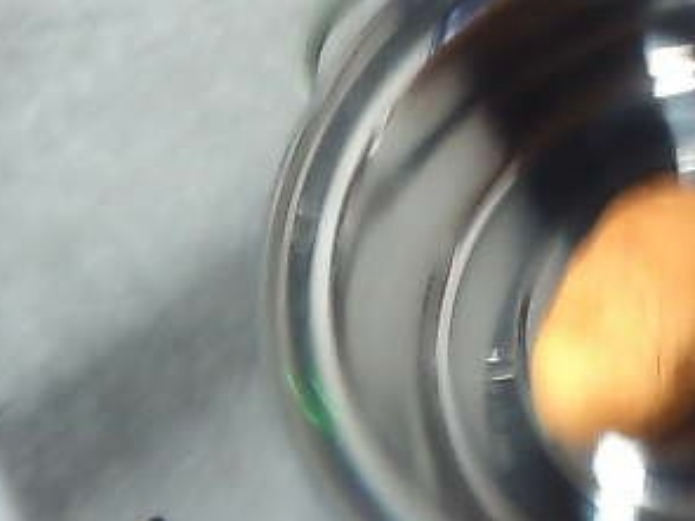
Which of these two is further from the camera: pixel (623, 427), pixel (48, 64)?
pixel (48, 64)

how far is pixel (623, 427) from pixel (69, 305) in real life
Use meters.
Just about 0.324 m.

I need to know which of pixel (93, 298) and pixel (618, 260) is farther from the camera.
Pixel (93, 298) is farther.

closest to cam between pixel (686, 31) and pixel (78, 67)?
Closer: pixel (686, 31)

